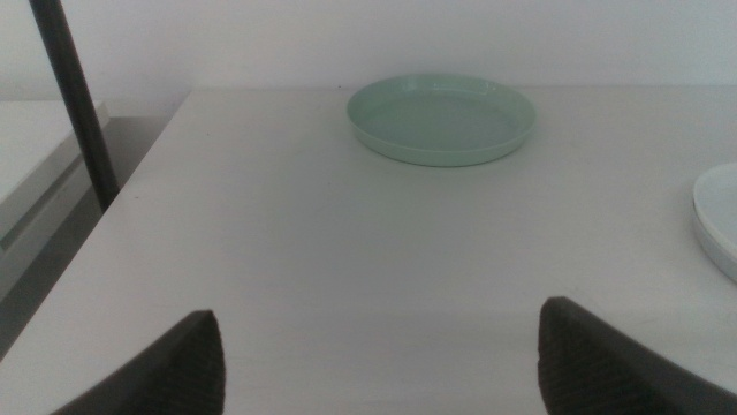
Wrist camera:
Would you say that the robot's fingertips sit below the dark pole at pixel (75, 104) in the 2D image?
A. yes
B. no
A
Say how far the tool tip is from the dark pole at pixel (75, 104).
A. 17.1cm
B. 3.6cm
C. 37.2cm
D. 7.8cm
C
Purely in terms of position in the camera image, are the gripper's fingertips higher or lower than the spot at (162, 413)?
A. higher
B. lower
A
